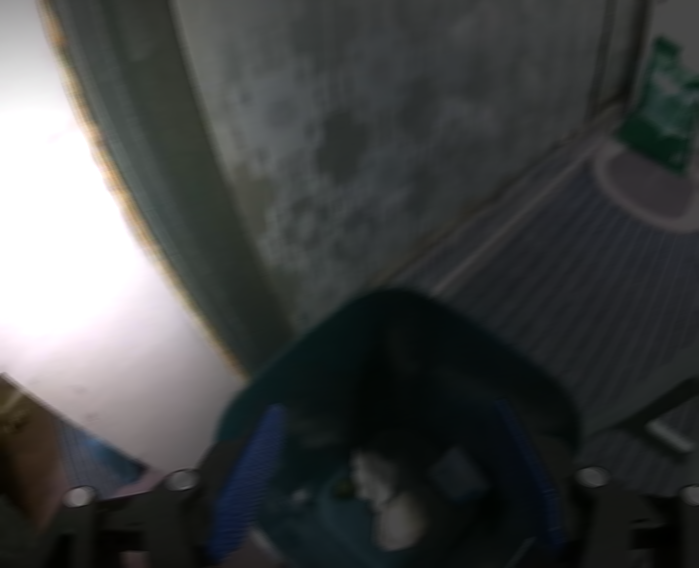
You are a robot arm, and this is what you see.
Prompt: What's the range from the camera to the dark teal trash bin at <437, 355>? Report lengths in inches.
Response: In this image, the depth of the dark teal trash bin at <437, 355> is roughly 13.5 in.

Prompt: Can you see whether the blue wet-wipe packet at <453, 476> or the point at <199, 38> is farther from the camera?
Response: Checking the blue wet-wipe packet at <453, 476> against the point at <199, 38>, the farther from the camera turns out to be the blue wet-wipe packet at <453, 476>.

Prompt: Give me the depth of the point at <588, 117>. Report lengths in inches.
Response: From the viewpoint of this photo, the point at <588, 117> is 30.6 in away.

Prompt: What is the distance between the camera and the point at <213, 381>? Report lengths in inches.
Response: The camera sees the point at <213, 381> at a depth of 13.0 in.

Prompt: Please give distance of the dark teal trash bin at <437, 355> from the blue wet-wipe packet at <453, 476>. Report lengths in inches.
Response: The Euclidean distance from the dark teal trash bin at <437, 355> to the blue wet-wipe packet at <453, 476> measures 8.1 in.

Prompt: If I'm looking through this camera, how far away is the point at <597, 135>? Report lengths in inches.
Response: In this image, the depth of the point at <597, 135> is roughly 34.2 in.

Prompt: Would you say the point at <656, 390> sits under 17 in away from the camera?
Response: yes

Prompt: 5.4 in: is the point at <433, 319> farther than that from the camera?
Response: yes

